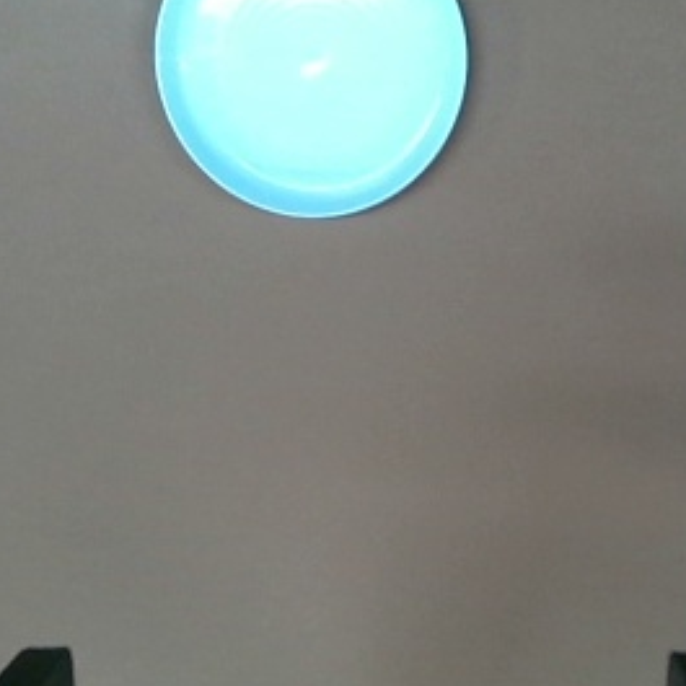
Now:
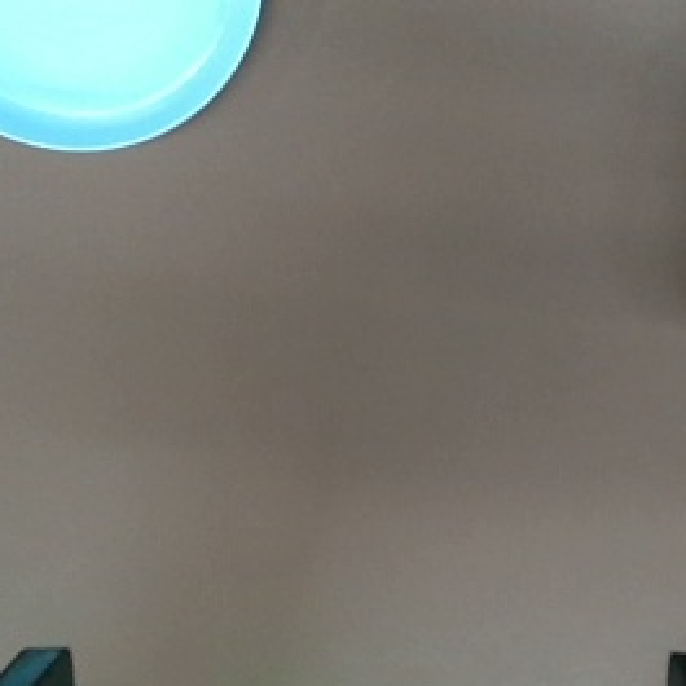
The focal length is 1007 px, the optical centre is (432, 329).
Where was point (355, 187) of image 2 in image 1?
[558, 242]
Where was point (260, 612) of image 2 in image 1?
[487, 664]
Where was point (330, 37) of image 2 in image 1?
[528, 110]
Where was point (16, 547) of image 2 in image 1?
[269, 584]
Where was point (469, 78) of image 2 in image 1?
[656, 137]
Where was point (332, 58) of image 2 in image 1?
[531, 128]
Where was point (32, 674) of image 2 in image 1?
on the gripper
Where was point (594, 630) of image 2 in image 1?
out of view
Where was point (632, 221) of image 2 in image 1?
out of view
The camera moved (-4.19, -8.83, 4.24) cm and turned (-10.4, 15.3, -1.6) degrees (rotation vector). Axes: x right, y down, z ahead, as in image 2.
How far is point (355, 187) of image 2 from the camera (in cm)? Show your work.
In image 1: (558, 242)
Lens distortion: small
With the camera's turn undone = (558, 242) rotated by (10.4, -15.3, 1.6) degrees = (292, 51)
Disparity in y = 51 - 187 = -136 px
Pixels from centre = 51 - 329 = -278 px
Depth = (focal length * move down - pixels from centre * move ahead) / disparity = (1007 * (-8.83) - (-278) * 4.24) / (-136) = (-8891.81 - (-1178.72)) / (-136) = -7713.09 / (-136) = 56.7 cm
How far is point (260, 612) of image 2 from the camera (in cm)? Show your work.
In image 1: (487, 664)
Lens distortion: small
With the camera's turn undone = (487, 664) rotated by (10.4, -15.3, 1.6) degrees = (211, 472)
Disparity in y = 472 - 612 = -140 px
Pixels from centre = 472 - 329 = 143 px
Depth = (focal length * move down - pixels from centre * move ahead) / disparity = (1007 * (-8.83) - 143 * 4.24) / (-140) = (-8891.81 - 606.32) / (-140) = -9498.13 / (-140) = 67.8 cm
